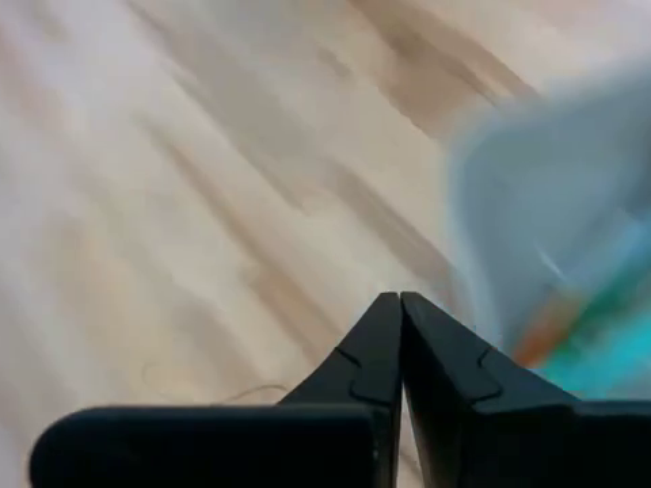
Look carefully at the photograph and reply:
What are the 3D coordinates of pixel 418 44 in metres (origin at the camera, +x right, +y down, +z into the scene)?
(0.057, -0.122, 0.263)

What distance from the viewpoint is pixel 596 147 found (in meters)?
0.214

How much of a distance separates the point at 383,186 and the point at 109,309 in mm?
221

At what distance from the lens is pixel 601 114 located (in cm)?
21.5

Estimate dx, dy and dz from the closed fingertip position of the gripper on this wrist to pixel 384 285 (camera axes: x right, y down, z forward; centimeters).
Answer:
(1.4, 0.6, 14.5)

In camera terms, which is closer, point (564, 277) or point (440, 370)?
point (440, 370)

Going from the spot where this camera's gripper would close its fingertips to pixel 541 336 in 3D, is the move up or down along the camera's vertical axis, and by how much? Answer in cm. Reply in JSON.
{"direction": "down", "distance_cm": 2.9}

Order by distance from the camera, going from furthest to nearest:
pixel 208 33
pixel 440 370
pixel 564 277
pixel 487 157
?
1. pixel 208 33
2. pixel 487 157
3. pixel 564 277
4. pixel 440 370

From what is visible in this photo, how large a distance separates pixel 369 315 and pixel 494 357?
1.12 inches

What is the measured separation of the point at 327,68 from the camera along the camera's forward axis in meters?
0.287

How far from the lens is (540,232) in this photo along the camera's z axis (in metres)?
0.221

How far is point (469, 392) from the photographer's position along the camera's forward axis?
0.194 ft

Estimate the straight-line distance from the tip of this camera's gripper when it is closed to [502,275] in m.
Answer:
0.139

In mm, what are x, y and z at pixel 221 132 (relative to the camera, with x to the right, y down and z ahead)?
(-71, -78, 315)

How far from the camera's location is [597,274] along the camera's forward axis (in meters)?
0.206

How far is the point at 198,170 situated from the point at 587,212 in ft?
0.815

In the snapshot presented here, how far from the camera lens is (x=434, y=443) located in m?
0.074

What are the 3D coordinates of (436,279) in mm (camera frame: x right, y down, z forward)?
(62, 20, 241)

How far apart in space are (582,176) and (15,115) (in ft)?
1.492

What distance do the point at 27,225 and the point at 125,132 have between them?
119mm

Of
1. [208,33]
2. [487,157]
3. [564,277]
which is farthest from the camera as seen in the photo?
[208,33]

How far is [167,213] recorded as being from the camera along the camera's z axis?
325 mm

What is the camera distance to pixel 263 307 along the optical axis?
0.929 feet

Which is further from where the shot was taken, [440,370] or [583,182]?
[583,182]

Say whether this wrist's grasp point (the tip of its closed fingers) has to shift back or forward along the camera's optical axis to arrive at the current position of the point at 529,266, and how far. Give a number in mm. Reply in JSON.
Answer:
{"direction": "forward", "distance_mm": 113}

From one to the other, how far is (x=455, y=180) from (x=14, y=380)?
1.202 ft

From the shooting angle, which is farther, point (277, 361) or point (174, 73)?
point (174, 73)
